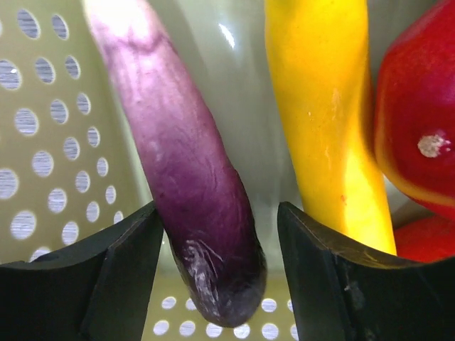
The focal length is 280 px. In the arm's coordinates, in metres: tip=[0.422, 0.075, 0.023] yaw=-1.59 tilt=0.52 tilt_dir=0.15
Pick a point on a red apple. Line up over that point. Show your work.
Red apple: at (425, 241)
Spot straight below the gripper: (219, 207)
Error right in the picture ≈ 0.099 m
Error up in the picture ≈ -0.006 m
Picture right, in the arm's axes = (cos(yaw), sin(yaw)) = (cos(-1.59), sin(-1.59)) = (-0.019, -1.000)
Picture up, in the arm's axes = (-sin(yaw), cos(yaw)) = (1.000, -0.019)
Move = error right × picture right + error up × picture up = 0.099 × (-0.019, -1.000) + (-0.006) × (1.000, -0.019) = (-0.008, -0.099) m
New position = tip + move = (0.422, 0.075) + (-0.008, -0.099) = (0.414, -0.024) m
Length of the move = √((-0.008)² + (-0.099)²) = 0.099 m
Lined up before the move (within 0.02 m)? 0.099 ≥ 0.02, so no
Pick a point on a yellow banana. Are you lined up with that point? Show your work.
Yellow banana: at (316, 38)
Spot straight below the gripper: (219, 207)
Error right in the picture ≈ 0.035 m
Error up in the picture ≈ 0.079 m
Picture right, in the arm's axes = (cos(yaw), sin(yaw)) = (cos(-1.59), sin(-1.59)) = (-0.019, -1.000)
Picture up, in the arm's axes = (-sin(yaw), cos(yaw)) = (1.000, -0.019)
Move = error right × picture right + error up × picture up = 0.035 × (-0.019, -1.000) + 0.079 × (1.000, -0.019) = (0.078, -0.037) m
New position = tip + move = (0.422, 0.075) + (0.078, -0.037) = (0.500, 0.038) m
Length of the move = √(0.078² + (-0.037)²) = 0.086 m
Lined up (within 0.02 m)? 0.086 ≥ 0.02, so no
